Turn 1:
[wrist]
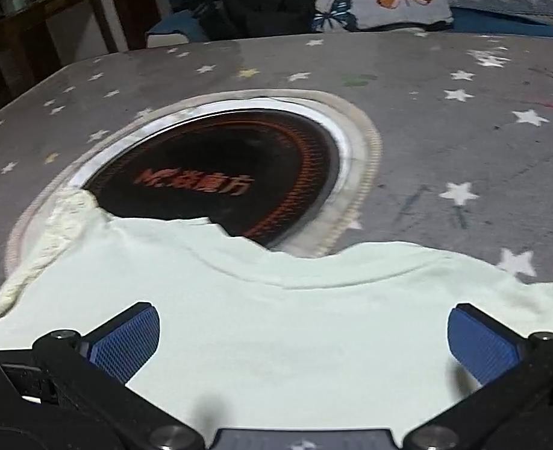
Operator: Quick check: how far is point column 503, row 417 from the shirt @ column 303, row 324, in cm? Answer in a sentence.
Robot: The estimated distance from the shirt @ column 303, row 324 to point column 503, row 417 is 15 cm.
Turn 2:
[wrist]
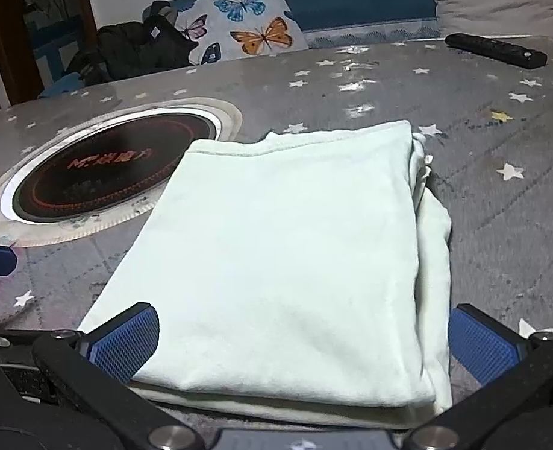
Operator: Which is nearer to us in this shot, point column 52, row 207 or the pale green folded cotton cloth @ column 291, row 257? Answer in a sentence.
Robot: Comparing point column 52, row 207 and the pale green folded cotton cloth @ column 291, row 257, the smaller distance from the camera belongs to the pale green folded cotton cloth @ column 291, row 257.
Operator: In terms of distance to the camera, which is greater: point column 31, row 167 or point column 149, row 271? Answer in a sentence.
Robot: Depth comparison of point column 31, row 167 and point column 149, row 271: the farther is point column 31, row 167.
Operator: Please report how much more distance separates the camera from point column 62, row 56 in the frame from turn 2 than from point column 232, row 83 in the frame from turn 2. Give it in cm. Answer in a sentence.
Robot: Taking point column 232, row 83 in the frame from turn 2 as the reference, point column 62, row 56 in the frame from turn 2 is farther away by 275 cm.
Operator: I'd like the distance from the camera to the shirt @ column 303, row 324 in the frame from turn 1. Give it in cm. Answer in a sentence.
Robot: The shirt @ column 303, row 324 in the frame from turn 1 lies at roughly 21 cm from the camera.
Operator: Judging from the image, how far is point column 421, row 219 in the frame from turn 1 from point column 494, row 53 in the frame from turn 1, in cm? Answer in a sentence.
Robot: Taking depth into account, point column 421, row 219 in the frame from turn 1 and point column 494, row 53 in the frame from turn 1 are 29 cm apart.
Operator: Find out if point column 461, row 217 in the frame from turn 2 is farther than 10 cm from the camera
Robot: Yes
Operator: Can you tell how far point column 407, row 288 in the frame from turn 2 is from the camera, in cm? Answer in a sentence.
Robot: The range from the camera to point column 407, row 288 in the frame from turn 2 is 19 cm.
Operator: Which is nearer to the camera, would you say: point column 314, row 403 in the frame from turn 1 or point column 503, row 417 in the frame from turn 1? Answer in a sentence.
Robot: Point column 314, row 403 in the frame from turn 1 and point column 503, row 417 in the frame from turn 1 differ in depth, and the closer of them is point column 503, row 417 in the frame from turn 1.
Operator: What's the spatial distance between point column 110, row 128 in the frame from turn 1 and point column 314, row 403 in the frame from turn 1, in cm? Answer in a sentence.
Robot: distance from point column 110, row 128 in the frame from turn 1 to point column 314, row 403 in the frame from turn 1 is roughly 42 cm
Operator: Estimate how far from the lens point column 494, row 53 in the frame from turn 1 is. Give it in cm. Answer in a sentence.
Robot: The camera is separated from point column 494, row 53 in the frame from turn 1 by 42 cm.
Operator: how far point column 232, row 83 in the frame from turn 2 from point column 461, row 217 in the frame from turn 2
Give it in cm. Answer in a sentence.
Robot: The actual distance between point column 232, row 83 in the frame from turn 2 and point column 461, row 217 in the frame from turn 2 is close to 42 cm.
